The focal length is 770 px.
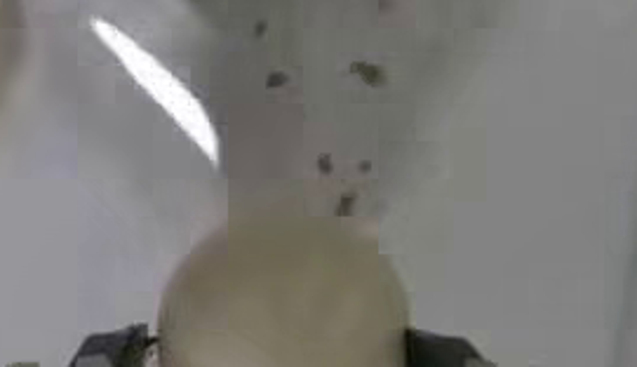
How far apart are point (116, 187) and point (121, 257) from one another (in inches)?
1.19

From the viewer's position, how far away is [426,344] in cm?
21.7

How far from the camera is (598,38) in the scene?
36.4 centimetres

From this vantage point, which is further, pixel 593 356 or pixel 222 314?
pixel 593 356

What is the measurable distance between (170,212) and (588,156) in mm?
196

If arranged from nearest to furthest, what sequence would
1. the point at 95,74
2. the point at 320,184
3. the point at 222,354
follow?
the point at 222,354, the point at 95,74, the point at 320,184

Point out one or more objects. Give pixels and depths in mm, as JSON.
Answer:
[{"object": "cream-white baozi", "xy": [283, 321], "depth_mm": 214}]

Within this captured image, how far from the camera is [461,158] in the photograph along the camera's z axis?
375 mm

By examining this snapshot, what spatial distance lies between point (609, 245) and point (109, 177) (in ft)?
0.76

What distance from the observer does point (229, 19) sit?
32.8 centimetres

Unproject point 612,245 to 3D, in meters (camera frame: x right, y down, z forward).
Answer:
(0.135, 0.029, 0.374)

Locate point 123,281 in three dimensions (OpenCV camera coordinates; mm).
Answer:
(-83, 41, 320)

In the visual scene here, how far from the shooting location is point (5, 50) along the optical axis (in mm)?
283

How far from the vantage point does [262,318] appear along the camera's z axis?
8.41 inches

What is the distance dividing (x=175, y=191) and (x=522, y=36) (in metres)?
0.18

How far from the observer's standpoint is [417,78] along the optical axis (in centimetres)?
36.0

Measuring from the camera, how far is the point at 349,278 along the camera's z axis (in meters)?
0.23

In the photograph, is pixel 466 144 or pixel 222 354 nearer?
pixel 222 354
